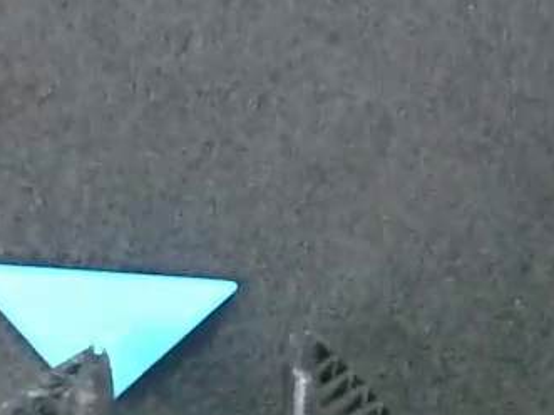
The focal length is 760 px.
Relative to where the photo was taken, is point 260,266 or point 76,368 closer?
point 76,368

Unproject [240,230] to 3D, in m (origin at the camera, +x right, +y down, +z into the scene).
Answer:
(-0.007, 0.004, 0.143)

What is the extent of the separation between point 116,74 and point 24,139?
2.0cm

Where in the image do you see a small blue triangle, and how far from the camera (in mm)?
(107, 312), 133 mm

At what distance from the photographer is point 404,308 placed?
0.499 feet

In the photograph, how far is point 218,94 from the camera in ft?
0.469

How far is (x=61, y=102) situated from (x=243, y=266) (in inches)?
1.78

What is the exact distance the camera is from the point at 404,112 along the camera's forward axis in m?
0.153

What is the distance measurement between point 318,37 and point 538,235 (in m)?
0.059

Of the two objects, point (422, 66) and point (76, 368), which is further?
point (422, 66)

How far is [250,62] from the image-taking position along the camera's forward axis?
14.5cm

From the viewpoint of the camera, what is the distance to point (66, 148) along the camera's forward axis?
13.5cm

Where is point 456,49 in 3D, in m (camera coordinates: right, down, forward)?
(0.034, -0.030, 0.156)

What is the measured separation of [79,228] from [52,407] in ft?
0.127

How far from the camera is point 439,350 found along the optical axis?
15.4 centimetres

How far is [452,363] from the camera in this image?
15.5cm

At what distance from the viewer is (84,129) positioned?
0.136 metres
